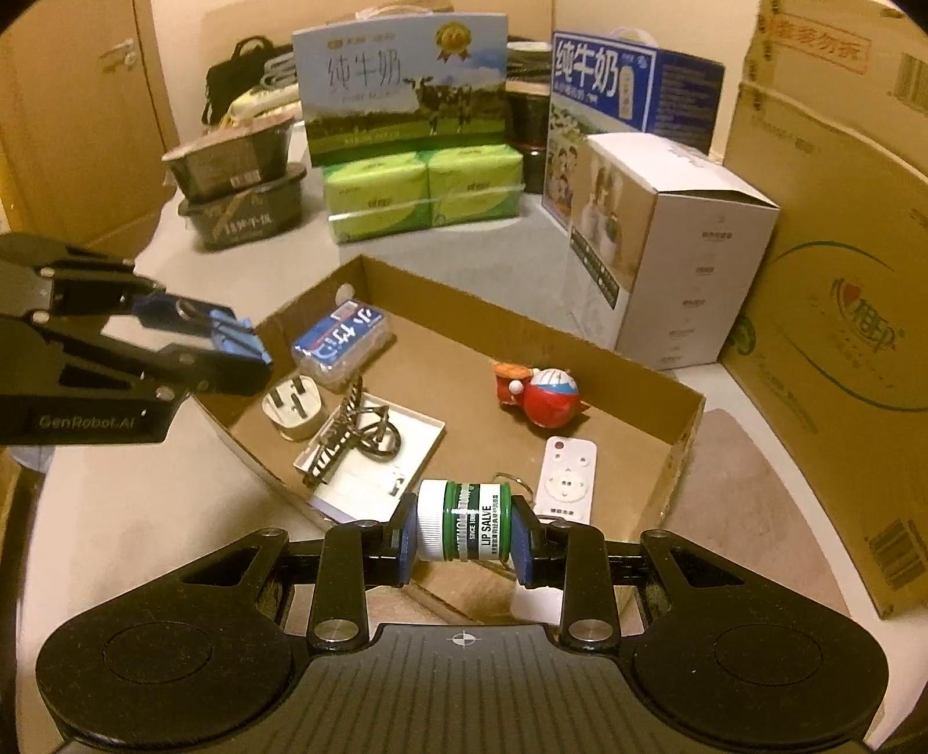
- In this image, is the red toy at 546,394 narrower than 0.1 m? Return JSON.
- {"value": true}
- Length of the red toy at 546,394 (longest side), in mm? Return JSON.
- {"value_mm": 67}
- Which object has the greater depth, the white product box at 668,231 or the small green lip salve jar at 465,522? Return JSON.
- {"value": "white product box"}
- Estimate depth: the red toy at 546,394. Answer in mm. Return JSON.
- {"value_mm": 311}
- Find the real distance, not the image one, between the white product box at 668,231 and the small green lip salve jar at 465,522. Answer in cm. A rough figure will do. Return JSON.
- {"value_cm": 25}
